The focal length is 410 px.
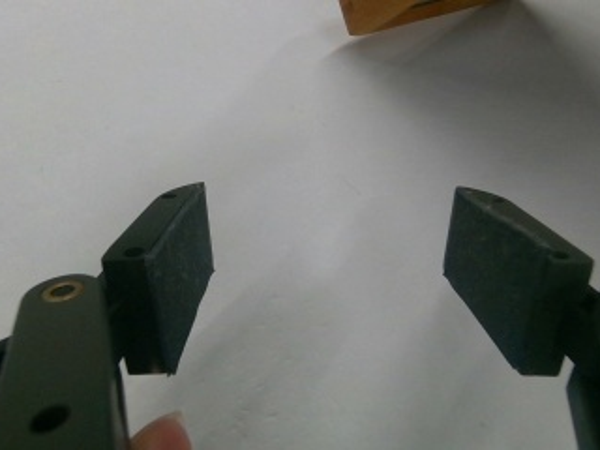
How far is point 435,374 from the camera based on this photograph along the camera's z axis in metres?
0.120

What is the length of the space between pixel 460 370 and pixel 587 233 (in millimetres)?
74

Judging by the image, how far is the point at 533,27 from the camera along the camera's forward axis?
0.212 meters

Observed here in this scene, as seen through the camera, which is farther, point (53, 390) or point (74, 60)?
point (74, 60)

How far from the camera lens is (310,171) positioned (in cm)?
16.0

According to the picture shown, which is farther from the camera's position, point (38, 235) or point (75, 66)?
point (75, 66)

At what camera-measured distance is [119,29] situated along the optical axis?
206mm

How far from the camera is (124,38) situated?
20.2cm

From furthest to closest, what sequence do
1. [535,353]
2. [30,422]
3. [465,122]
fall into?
[465,122] → [535,353] → [30,422]

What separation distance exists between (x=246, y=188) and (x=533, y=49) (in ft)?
0.534

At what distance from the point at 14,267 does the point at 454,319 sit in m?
0.146

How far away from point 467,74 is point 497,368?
0.137 meters

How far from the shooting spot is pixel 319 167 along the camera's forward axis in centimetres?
16.1

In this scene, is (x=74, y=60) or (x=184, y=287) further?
(x=74, y=60)

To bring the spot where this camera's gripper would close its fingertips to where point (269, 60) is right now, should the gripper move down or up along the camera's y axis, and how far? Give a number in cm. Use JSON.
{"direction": "up", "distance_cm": 7.4}

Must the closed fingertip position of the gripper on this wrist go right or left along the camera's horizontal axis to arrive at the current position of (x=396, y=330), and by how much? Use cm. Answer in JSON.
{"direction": "right", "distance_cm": 2.5}

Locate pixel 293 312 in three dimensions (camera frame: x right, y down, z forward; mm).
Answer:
(-2, 28, 130)

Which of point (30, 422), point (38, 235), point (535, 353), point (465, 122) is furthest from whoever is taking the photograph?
point (465, 122)

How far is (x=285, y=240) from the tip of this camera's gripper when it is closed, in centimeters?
3.8

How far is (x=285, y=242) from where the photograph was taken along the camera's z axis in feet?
0.468

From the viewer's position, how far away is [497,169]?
0.162 metres

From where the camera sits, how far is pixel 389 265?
139mm

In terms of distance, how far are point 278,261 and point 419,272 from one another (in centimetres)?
4.8

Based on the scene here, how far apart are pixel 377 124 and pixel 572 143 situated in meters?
0.082

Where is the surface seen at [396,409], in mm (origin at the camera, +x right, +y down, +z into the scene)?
(27, 52, 115)

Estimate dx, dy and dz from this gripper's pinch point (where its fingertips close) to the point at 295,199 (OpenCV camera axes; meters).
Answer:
(-0.007, -0.005, 0.045)

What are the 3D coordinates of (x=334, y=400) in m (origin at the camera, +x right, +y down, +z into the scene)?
(0.010, 0.050, 0.116)
